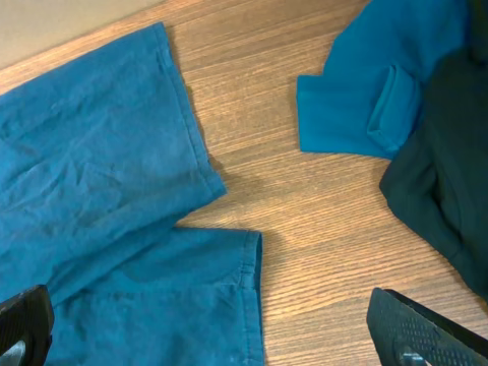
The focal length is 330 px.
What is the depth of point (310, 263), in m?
0.28
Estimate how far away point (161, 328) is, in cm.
27.9
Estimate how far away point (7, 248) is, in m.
0.30
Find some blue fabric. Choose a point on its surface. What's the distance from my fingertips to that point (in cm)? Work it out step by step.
Where the fingertips would meet: at (216, 303), depth: about 9.5 cm
Blue fabric: at (359, 102), depth: about 30.3 cm
Ahead = object depth - fingertip depth = 30.3 - 9.5 = 20.8 cm
Right of the fingertips: about 13.1 cm
Down from the fingertips: about -10.9 cm
Straight-line distance = sqrt(ahead^2 + right^2 + down^2) = sqrt(20.8^2 + 13.1^2 + (-10.9)^2) = 26.9 cm
